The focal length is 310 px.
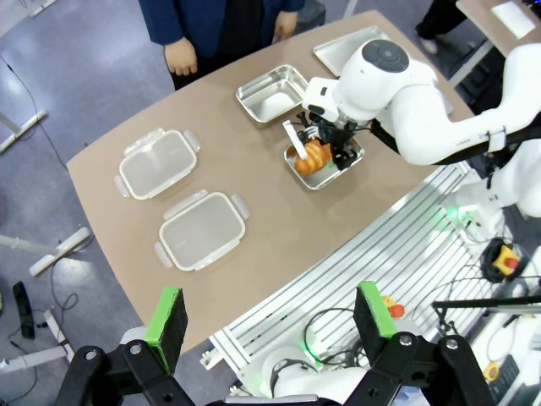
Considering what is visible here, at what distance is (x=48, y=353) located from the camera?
44.99 inches

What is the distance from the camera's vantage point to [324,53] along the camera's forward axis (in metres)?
0.876

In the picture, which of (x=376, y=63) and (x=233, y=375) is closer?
(x=376, y=63)

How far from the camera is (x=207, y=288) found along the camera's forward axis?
2.237ft

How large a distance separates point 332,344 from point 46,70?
8.455 ft

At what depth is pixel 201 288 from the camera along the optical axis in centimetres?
68.0

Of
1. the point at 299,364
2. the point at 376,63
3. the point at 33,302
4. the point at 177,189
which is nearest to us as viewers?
the point at 376,63

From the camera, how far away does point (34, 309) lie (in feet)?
4.534

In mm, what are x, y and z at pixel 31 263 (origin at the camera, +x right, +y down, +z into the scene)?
(-1455, 340, 1449)

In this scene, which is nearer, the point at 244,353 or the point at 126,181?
the point at 126,181

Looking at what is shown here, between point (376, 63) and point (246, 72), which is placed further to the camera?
point (246, 72)

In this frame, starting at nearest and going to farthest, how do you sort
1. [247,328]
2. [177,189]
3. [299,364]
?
[299,364] → [177,189] → [247,328]

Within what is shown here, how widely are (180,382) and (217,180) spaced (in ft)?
3.904

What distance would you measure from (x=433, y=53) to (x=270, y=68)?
205.0cm

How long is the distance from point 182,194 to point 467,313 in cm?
96.4

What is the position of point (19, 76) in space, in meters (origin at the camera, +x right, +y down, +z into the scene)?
(-2.046, -1.067, 1.718)

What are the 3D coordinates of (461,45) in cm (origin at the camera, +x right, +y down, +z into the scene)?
(180.9, -153.2, 220.6)

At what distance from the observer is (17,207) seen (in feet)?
4.915

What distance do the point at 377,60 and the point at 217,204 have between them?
19.31 inches

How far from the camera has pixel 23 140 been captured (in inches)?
63.05

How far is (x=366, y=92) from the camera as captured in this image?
41.9 cm

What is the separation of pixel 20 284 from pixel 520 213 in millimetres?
3511

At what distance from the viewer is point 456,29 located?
2264 mm
